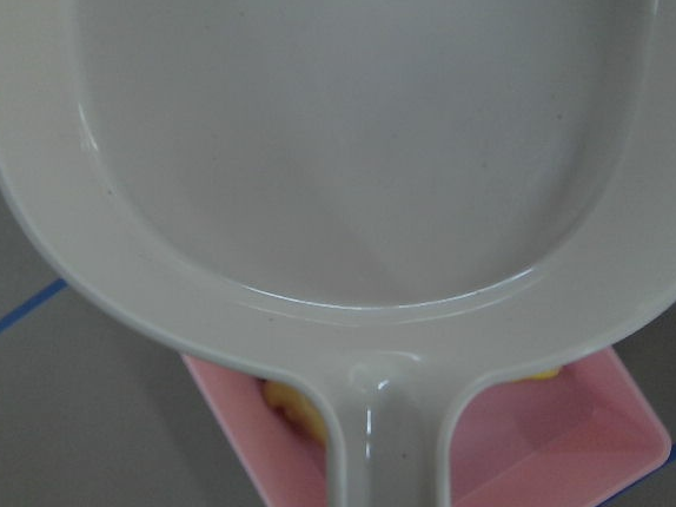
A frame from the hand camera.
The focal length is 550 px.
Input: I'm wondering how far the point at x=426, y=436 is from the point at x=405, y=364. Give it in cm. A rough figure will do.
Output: 2 centimeters
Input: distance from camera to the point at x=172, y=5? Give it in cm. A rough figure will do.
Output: 18 centimeters
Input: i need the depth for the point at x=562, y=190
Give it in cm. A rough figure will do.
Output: 19 centimeters
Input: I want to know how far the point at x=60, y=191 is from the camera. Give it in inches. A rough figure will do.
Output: 6 inches
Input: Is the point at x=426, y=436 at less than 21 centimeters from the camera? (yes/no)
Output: yes
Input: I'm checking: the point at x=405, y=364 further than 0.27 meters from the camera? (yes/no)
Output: no
